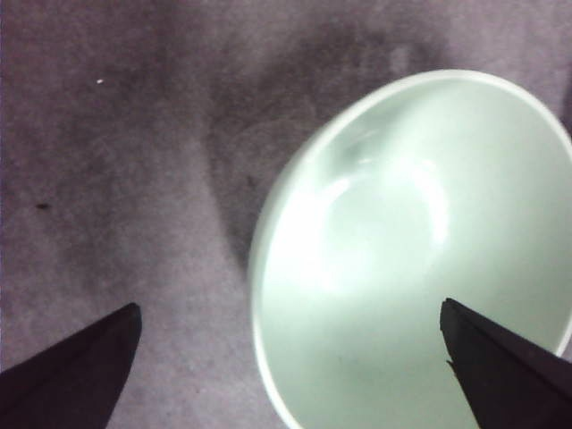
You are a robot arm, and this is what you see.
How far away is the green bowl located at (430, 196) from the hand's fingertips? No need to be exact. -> about 4 in
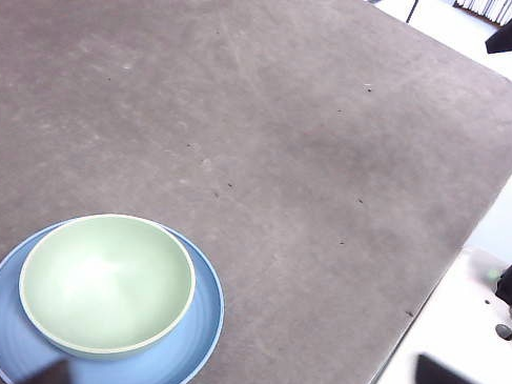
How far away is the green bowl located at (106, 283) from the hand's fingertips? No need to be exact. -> about 14 in
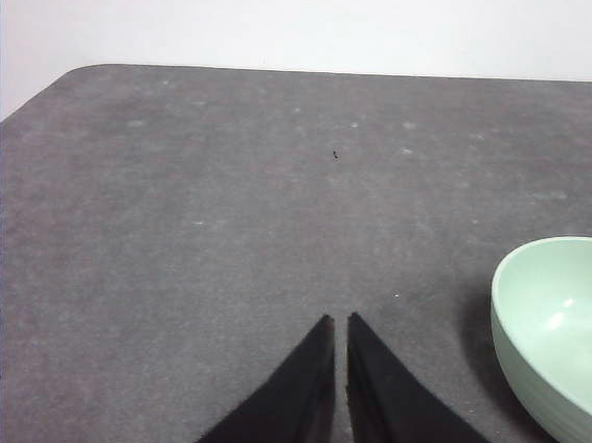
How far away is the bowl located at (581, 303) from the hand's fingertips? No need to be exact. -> about 8 in
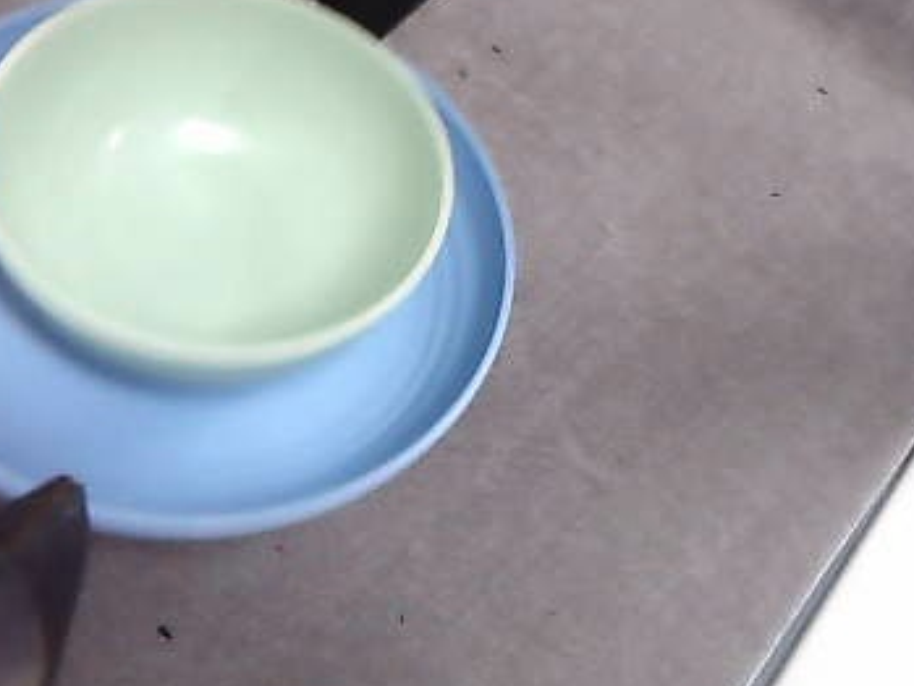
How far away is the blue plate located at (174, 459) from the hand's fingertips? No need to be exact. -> about 11 in
